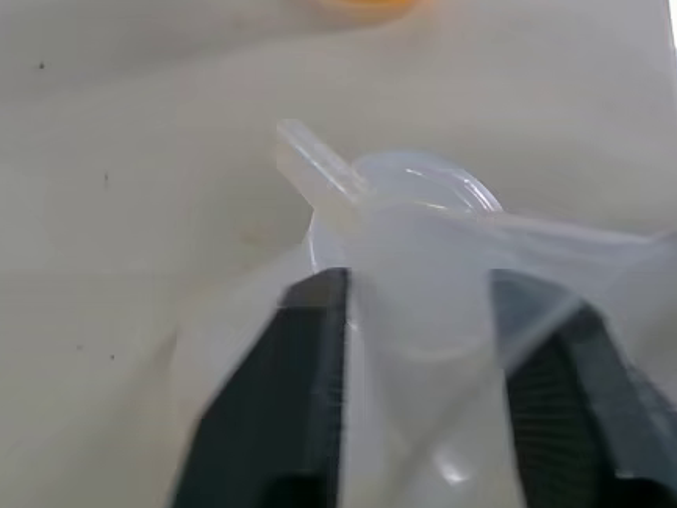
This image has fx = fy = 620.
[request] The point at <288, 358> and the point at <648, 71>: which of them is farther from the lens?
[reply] the point at <648, 71>
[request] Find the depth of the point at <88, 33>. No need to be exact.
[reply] 0.25 m
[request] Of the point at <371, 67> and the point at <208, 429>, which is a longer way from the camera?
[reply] the point at <371, 67>
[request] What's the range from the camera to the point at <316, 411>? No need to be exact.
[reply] 0.07 m
